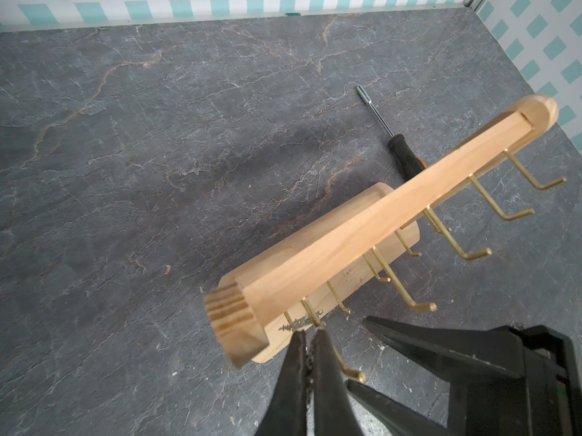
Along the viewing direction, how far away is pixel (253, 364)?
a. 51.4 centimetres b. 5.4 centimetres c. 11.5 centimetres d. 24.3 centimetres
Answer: d. 24.3 centimetres
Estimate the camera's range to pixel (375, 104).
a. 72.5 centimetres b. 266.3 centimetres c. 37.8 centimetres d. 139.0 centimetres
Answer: c. 37.8 centimetres
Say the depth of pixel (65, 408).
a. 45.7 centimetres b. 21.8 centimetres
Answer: b. 21.8 centimetres
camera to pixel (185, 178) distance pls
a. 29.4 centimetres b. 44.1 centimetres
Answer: a. 29.4 centimetres
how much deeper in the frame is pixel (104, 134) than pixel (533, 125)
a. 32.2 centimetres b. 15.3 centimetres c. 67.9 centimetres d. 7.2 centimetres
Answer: b. 15.3 centimetres
